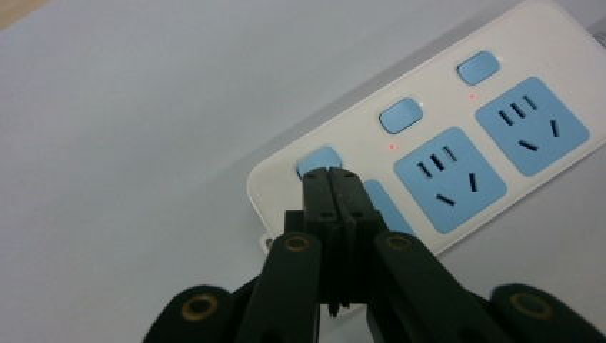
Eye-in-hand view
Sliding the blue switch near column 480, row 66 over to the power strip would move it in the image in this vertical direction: down.
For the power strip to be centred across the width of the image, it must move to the left.
